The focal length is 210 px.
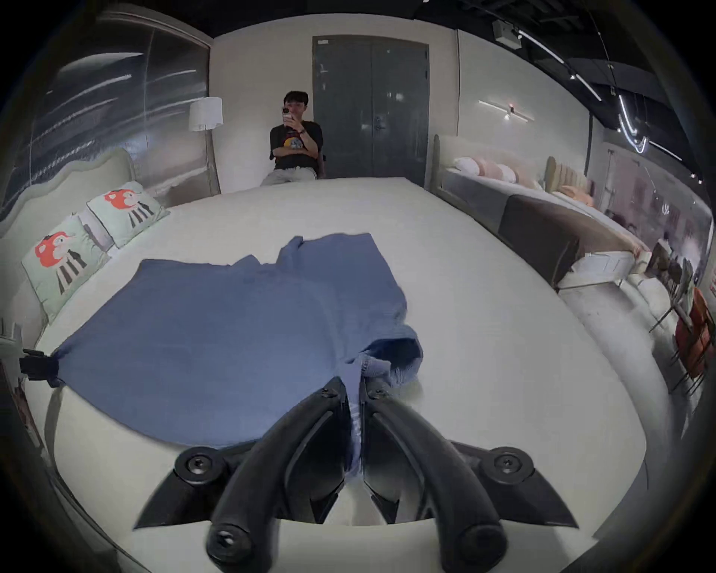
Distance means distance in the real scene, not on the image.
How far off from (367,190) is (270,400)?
0.847m

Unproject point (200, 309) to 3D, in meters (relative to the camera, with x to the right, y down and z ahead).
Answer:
(-0.208, 0.029, 0.230)

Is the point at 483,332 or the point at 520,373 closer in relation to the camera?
the point at 520,373

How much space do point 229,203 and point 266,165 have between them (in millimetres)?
1823

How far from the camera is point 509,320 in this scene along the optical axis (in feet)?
0.800

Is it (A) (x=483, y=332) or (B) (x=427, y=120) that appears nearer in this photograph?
(A) (x=483, y=332)

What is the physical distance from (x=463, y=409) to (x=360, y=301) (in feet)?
0.540

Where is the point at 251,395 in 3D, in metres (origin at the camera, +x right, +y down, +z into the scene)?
(-0.092, 0.094, 0.154)

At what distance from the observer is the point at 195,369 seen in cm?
16.6

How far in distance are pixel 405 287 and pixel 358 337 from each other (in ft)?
0.421

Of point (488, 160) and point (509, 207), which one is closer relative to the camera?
point (509, 207)

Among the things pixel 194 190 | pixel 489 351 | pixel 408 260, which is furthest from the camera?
pixel 194 190

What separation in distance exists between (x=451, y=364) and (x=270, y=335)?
0.631 feet

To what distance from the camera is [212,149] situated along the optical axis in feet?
6.095

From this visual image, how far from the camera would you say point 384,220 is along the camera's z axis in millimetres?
523

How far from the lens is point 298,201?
70.3 centimetres

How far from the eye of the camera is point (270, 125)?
1889 millimetres

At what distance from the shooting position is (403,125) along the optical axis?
6.968ft

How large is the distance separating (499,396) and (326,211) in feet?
1.918

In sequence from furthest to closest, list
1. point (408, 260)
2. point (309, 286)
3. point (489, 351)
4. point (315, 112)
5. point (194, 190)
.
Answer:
1. point (315, 112)
2. point (194, 190)
3. point (408, 260)
4. point (309, 286)
5. point (489, 351)

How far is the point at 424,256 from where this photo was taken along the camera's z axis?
373 mm

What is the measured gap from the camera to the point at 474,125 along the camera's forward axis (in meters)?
2.065

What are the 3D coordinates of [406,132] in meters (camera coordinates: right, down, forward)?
(0.609, -1.962, 2.180)
